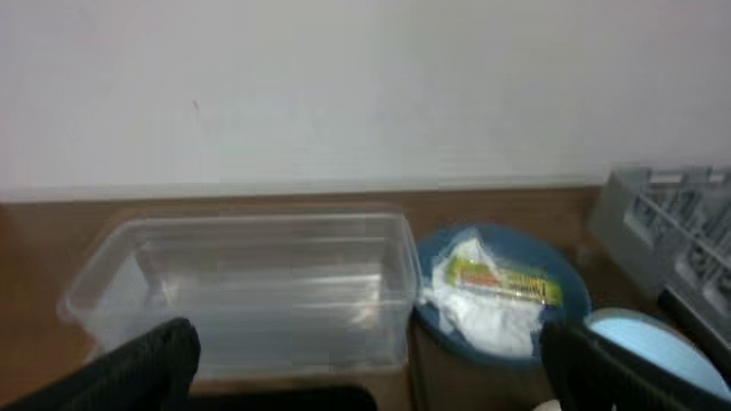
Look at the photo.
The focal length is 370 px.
How far is the spot at pixel (538, 393) from where the picture was taken? Don't use digits.
Answer:
thirty-six centimetres
The spot at pixel (154, 159) further away than the spot at pixel (40, 38)? True or false?
Answer:
true
i need the depth for the spot at pixel (209, 324)
Don't use digits.
Answer:
thirty-three centimetres
Is the spot at pixel (706, 250) or is the spot at pixel (263, 210) the farther one from the camera?
Answer:
the spot at pixel (263, 210)
How far does the camera sit from the spot at pixel (363, 21)? Don't use digits.
Answer:
fifty-one centimetres
How far is the spot at pixel (209, 324) located from the spot at pixel (40, 38)? Don't use digits.
Answer:
forty-seven centimetres
